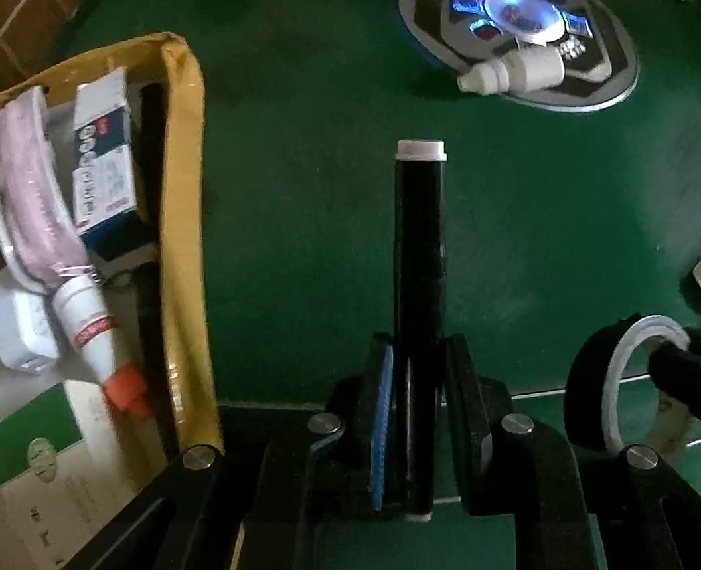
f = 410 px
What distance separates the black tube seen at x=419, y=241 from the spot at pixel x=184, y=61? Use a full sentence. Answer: Measured point to point, the black tube seen at x=419, y=241 and the spot at pixel x=184, y=61 are 183 millimetres apart.
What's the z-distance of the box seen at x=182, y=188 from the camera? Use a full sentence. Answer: The box seen at x=182, y=188 appears at a camera distance of 178 millimetres.
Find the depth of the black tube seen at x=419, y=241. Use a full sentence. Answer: The distance between the camera and the black tube seen at x=419, y=241 comes out to 108 millimetres.
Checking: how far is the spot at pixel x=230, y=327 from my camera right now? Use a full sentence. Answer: The spot at pixel x=230, y=327 is at a depth of 191 millimetres.
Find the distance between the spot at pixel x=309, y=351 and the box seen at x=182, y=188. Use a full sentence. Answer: The Euclidean distance from the spot at pixel x=309, y=351 to the box seen at x=182, y=188 measures 95 millimetres.
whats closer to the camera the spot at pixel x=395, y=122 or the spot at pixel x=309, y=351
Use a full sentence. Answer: Of the spot at pixel x=395, y=122 and the spot at pixel x=309, y=351, the shallower in depth is the spot at pixel x=309, y=351.
